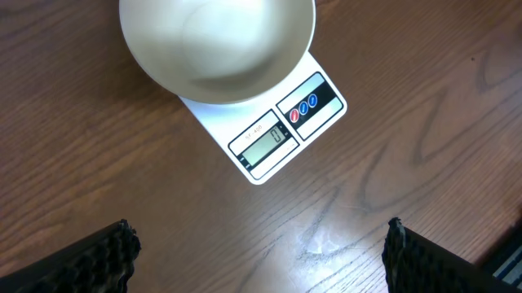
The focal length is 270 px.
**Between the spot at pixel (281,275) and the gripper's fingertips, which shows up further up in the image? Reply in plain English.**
The gripper's fingertips are further up in the image.

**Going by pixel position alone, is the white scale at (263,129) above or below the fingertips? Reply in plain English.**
The white scale at (263,129) appears above the fingertips in the photo.

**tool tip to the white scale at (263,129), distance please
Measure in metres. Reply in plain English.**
The white scale at (263,129) sits 0.221 metres from the gripper's fingertips.

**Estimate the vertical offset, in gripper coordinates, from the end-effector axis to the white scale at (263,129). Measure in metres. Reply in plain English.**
The up/down move of the end effector in its own frame that lines it up with the white scale at (263,129) is 0.046 metres down.

